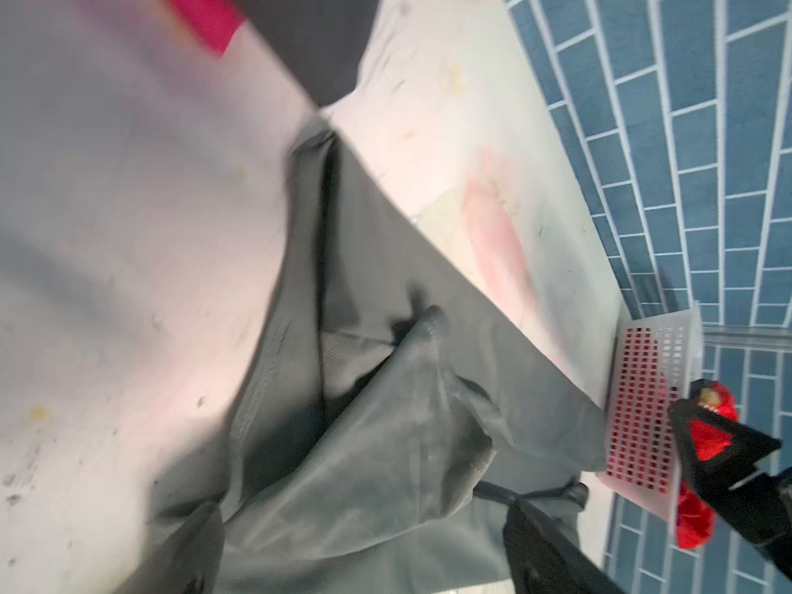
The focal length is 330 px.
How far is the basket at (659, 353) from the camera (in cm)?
52.2
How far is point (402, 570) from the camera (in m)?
0.241
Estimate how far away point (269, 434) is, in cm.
17.1
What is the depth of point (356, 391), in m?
0.197
